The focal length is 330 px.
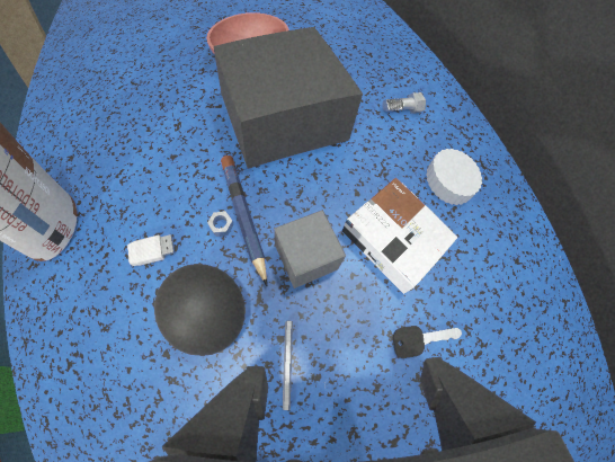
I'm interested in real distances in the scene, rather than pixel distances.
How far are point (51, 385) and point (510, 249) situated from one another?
1.315 ft

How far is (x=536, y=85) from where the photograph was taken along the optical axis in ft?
1.473

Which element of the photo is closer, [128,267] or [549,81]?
[128,267]

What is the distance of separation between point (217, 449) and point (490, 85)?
0.724 metres

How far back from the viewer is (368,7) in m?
0.383

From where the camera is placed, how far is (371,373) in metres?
0.209

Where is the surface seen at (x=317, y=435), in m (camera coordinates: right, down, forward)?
(0.006, 0.136, 0.190)

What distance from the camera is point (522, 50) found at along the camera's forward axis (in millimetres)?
446

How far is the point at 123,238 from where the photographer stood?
0.763 ft

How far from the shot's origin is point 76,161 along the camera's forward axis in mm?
256

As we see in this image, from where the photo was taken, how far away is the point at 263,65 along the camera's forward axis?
23.2 cm

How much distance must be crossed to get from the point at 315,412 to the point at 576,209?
0.563 metres

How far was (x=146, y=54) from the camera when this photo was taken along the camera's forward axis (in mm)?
317

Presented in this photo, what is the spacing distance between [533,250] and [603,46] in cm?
37.6

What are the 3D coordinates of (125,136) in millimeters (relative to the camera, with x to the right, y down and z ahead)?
(-172, -88, 269)

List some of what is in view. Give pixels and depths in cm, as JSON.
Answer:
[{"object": "key", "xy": [418, 339], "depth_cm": 21.6}, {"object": "pencil", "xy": [244, 216], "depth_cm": 23.6}, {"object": "box", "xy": [399, 234], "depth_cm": 22.6}, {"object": "block", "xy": [309, 248], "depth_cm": 20.4}, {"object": "plug", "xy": [150, 249], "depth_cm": 22.2}, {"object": "ball", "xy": [199, 310], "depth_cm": 16.4}]

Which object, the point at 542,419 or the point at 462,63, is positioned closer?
the point at 542,419
